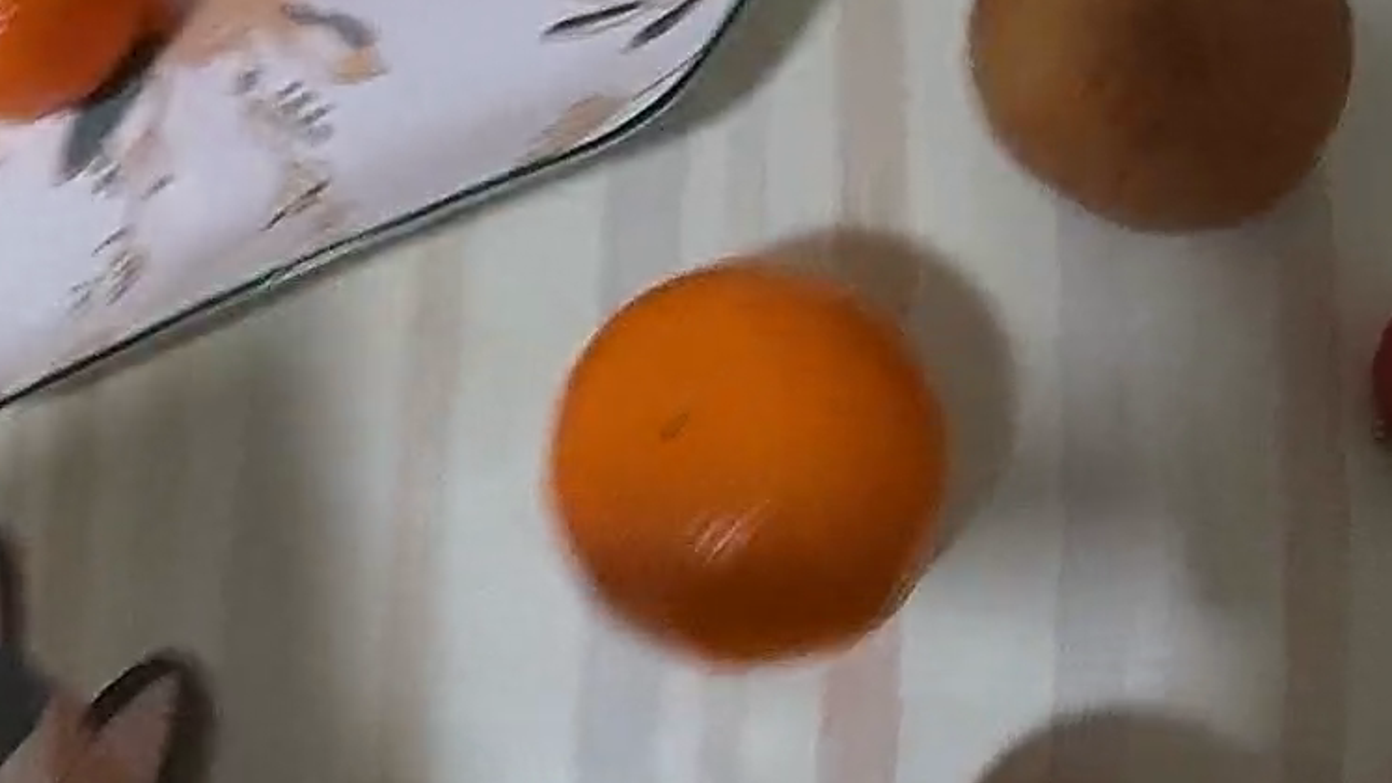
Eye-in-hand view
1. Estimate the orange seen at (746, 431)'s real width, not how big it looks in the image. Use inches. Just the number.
2.3
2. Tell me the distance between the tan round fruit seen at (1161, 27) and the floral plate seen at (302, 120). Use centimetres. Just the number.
17.4
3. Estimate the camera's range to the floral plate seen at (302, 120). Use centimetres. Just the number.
23.5
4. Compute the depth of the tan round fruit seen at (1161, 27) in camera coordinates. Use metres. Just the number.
0.139
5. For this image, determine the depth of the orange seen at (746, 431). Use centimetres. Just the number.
16.0
